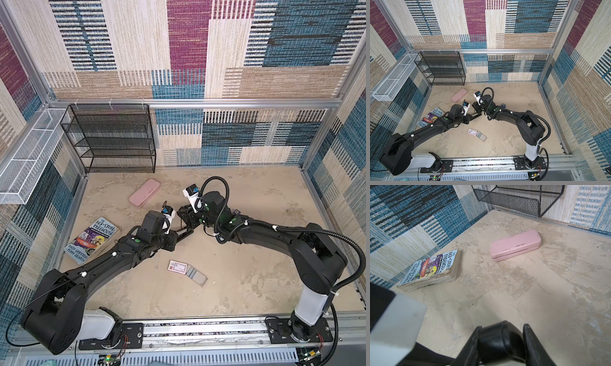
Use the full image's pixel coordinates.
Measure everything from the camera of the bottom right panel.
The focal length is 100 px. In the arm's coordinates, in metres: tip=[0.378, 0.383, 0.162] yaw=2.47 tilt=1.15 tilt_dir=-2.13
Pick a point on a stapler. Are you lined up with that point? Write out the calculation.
Stapler: at (496, 340)
Spot straight below the gripper: (501, 332)
Error right in the picture: about 0.002 m
Error up in the picture: about -0.007 m
Picture right, in the arm's axes = (cos(yaw), sin(yaw)) = (cos(2.47), sin(2.47)) = (-0.783, 0.622)
Picture up, in the arm's axes = (-sin(yaw), cos(yaw)) = (-0.622, -0.783)
Move = error right * picture right + error up * picture up = 0.002 * (-0.783, 0.622) + (-0.007) * (-0.622, -0.783) = (0.003, 0.007) m
Goal = tip + move = (0.378, 0.383) + (0.003, 0.007) = (0.381, 0.390) m
Distance to move = sqrt(0.003^2 + 0.007^2) = 0.008 m
Lined up (within 0.02 m)? 0.008 < 0.02, so yes
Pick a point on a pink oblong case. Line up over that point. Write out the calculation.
Pink oblong case: at (515, 245)
Spot straight below the gripper: (501, 332)
Error right in the picture: about 0.022 m
Error up in the picture: about 0.244 m
Picture right, in the arm's axes = (cos(yaw), sin(yaw)) = (cos(2.47), sin(2.47)) = (-0.783, 0.622)
Picture up, in the arm's axes = (-sin(yaw), cos(yaw)) = (-0.622, -0.783)
Move = error right * picture right + error up * picture up = 0.022 * (-0.783, 0.622) + 0.244 * (-0.622, -0.783) = (-0.169, -0.177) m
Goal = tip + move = (0.378, 0.383) + (-0.169, -0.177) = (0.209, 0.206) m
Distance to move = sqrt((-0.169)^2 + (-0.177)^2) = 0.245 m
Lined up to begin with (within 0.02 m)? 0.245 >= 0.02, so no
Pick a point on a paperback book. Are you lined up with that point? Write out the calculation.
Paperback book: at (431, 269)
Spot straight below the gripper: (501, 332)
Error right in the picture: about -0.278 m
Error up in the picture: about 0.216 m
Picture right, in the arm's axes = (cos(yaw), sin(yaw)) = (cos(2.47), sin(2.47)) = (-0.783, 0.622)
Picture up, in the arm's axes = (-sin(yaw), cos(yaw)) = (-0.622, -0.783)
Move = error right * picture right + error up * picture up = -0.278 * (-0.783, 0.622) + 0.216 * (-0.622, -0.783) = (0.083, -0.342) m
Goal = tip + move = (0.378, 0.383) + (0.083, -0.342) = (0.461, 0.041) m
Distance to move = sqrt(0.083^2 + (-0.342)^2) = 0.352 m
Lined up (within 0.02 m)? 0.352 >= 0.02, so no
